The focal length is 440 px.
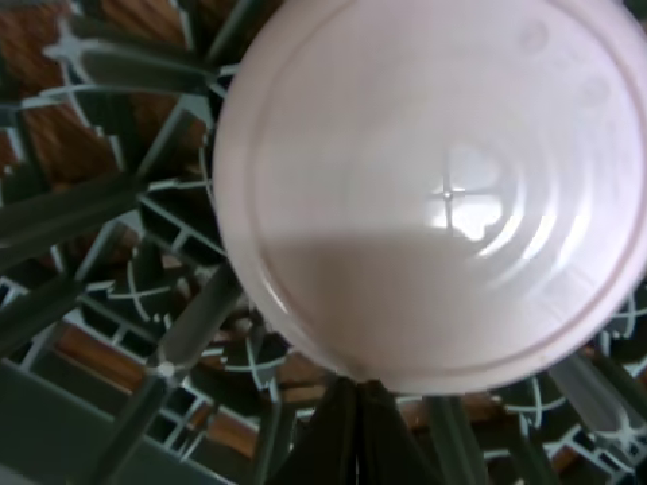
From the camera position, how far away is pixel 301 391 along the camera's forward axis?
0.20m

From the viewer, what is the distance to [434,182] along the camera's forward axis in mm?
84

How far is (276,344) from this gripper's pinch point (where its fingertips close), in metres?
0.09

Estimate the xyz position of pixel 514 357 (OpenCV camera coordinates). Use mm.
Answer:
(42, 26, 94)

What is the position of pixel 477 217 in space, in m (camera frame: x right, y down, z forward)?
(0.031, -0.005, 0.085)

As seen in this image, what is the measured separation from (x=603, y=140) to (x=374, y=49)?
48 millimetres

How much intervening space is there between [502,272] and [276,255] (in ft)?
0.15

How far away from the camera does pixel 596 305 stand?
0.09m

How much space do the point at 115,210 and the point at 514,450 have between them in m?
0.20

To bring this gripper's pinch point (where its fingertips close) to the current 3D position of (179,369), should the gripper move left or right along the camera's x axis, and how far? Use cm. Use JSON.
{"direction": "left", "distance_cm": 4.9}

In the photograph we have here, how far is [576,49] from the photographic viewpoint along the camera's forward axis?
77 millimetres

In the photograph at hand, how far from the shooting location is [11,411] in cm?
18.7

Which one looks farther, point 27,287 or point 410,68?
point 27,287

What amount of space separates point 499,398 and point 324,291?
0.15 m

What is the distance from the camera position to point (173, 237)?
18.1 cm

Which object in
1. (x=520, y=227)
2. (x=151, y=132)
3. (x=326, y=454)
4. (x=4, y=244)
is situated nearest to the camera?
(x=326, y=454)

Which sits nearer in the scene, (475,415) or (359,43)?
(359,43)

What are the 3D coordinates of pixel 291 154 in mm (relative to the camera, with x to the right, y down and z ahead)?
(-6, -17, 85)

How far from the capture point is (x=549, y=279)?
0.09 metres

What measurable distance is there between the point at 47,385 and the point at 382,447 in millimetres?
195

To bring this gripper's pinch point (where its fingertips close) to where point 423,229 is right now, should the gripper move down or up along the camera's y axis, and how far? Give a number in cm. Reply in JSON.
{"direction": "up", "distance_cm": 3.6}

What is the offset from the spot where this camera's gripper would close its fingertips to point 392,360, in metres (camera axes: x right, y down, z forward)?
(0.009, -0.008, 0.000)

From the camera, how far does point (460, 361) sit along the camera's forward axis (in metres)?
0.10

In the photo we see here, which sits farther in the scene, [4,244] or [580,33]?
[4,244]

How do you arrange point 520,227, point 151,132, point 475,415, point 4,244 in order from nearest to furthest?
point 520,227 < point 4,244 < point 151,132 < point 475,415

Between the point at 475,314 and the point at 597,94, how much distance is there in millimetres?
49

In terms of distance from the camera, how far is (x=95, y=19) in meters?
0.16
